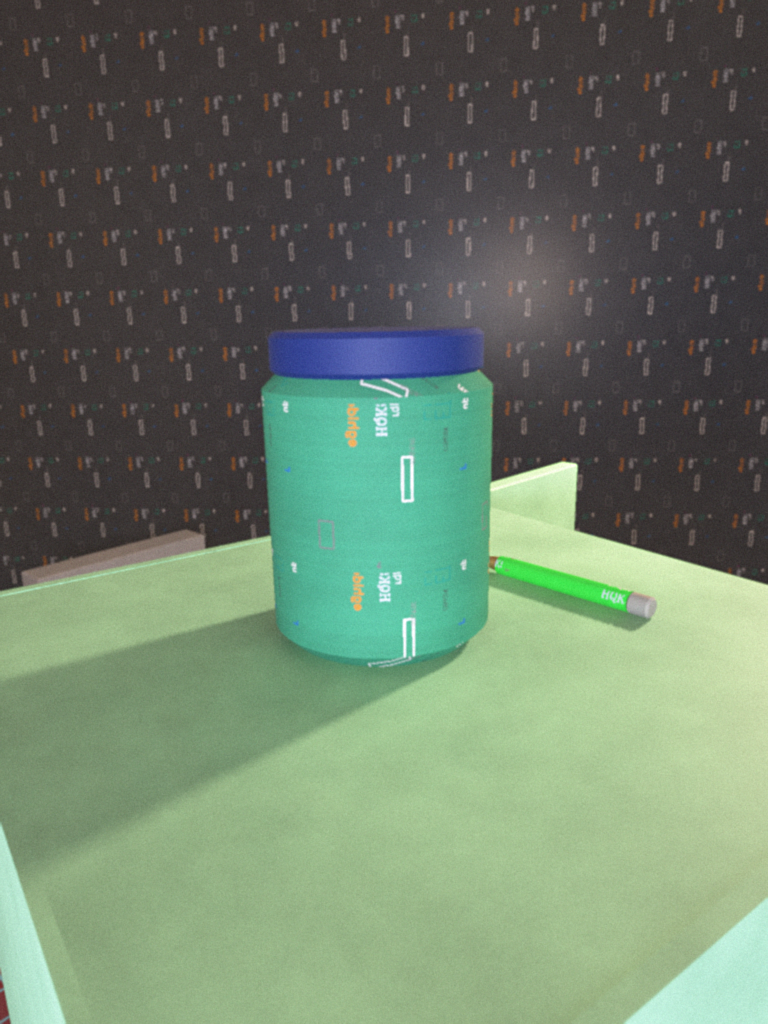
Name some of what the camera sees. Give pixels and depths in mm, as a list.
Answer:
- pen [575,586]: 316 mm

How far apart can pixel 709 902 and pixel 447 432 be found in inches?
5.74

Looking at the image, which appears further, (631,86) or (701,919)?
(631,86)

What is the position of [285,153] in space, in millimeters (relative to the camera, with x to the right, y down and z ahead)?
(-332, -1207, 2485)

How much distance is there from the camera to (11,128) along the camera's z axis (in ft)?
8.399

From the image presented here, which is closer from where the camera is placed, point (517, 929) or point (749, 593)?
point (517, 929)

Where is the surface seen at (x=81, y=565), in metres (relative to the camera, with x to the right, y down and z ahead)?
(-0.917, 0.162, 2.237)

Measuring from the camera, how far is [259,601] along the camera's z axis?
323 millimetres

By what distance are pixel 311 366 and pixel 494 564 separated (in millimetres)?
152

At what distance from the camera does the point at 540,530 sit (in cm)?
41.9

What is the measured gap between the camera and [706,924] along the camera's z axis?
149mm

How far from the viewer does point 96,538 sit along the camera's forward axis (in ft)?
9.628

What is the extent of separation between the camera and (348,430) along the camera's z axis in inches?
9.23

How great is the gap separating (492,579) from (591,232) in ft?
7.863

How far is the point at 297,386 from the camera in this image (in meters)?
0.242

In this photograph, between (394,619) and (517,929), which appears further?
(394,619)

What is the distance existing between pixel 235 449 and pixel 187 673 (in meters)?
2.580

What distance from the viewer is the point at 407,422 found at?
0.234 metres
